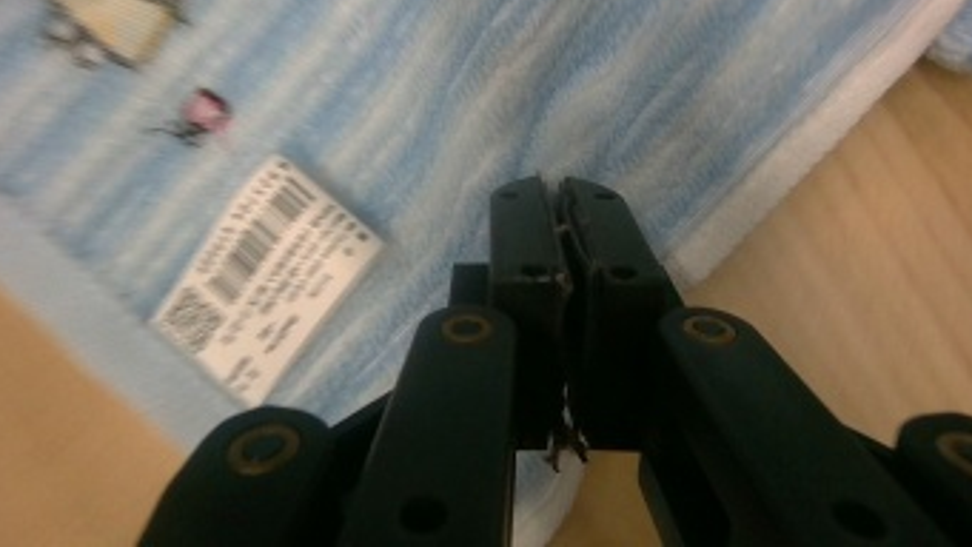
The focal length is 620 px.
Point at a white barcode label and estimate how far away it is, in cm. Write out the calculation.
Position in the image: (263, 277)
Endpoints: (199, 360), (330, 194)
Span in the image = sqrt((330 - 199)**2 + (360 - 194)**2) = 211 px
Real span ~ 3.7 cm
Distance from the camera = focal length * real span / span in the image = 620 * 3.7 / 211 = 10.9 cm
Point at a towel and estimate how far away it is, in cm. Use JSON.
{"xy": [528, 4], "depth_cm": 11.1}
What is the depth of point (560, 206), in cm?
10.5
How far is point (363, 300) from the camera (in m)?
0.11
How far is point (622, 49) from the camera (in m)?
0.11
